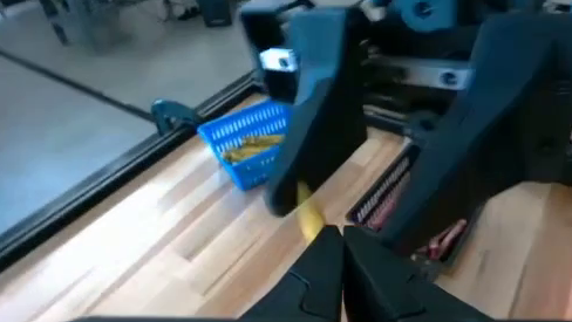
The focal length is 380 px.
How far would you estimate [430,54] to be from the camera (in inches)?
5.89

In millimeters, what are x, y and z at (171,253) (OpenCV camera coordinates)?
(-133, 109, 448)

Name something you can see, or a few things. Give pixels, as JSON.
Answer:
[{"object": "yellow crayon", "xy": [310, 213]}]

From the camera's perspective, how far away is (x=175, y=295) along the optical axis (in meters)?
0.403

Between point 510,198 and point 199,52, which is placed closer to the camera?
point 510,198

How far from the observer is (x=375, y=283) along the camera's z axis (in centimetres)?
6.8

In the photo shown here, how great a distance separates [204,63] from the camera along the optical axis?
295.2 cm

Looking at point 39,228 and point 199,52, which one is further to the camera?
point 199,52

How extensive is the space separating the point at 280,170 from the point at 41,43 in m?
4.336

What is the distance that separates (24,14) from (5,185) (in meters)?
3.211

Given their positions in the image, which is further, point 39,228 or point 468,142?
point 39,228

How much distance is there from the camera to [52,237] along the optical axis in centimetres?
49.3

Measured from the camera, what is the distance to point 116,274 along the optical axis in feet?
1.427

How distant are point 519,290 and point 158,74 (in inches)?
114.02

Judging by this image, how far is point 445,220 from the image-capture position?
0.348 ft

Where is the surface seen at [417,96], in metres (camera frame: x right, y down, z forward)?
(0.057, -0.028, 0.162)

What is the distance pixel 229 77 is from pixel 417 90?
2.669 meters

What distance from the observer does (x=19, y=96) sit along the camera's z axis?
9.409ft
